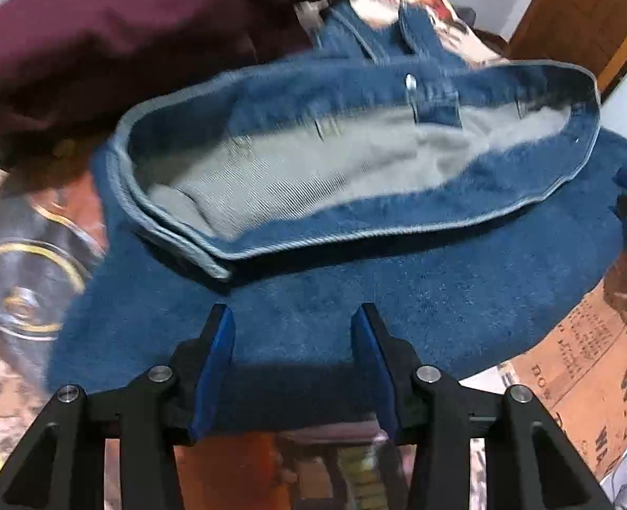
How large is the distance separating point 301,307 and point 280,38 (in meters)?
0.185

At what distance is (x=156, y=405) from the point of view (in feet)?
0.208

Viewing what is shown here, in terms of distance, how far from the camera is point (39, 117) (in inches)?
4.56

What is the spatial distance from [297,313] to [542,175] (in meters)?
0.215

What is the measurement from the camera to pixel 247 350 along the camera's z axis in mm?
135

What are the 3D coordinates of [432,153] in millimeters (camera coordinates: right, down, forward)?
(79, -65, 193)

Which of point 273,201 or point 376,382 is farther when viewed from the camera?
point 273,201

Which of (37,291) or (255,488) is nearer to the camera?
(255,488)

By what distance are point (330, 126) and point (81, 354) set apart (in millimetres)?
184

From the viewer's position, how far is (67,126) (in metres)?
0.139

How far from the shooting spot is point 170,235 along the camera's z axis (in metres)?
0.131

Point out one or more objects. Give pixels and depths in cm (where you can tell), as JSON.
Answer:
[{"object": "blue jeans", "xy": [347, 292], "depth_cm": 15.1}, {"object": "clear glass dish", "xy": [27, 282]}, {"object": "maroon garment", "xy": [127, 24], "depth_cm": 11.0}, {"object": "newspaper-print cloth", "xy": [599, 355]}]

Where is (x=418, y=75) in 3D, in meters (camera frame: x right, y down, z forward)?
(0.077, -0.126, 0.195)

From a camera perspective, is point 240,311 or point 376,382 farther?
point 240,311

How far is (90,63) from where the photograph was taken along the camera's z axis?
0.112 meters

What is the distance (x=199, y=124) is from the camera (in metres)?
0.153

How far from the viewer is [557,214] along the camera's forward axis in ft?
0.627

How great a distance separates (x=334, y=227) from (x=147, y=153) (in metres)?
0.104
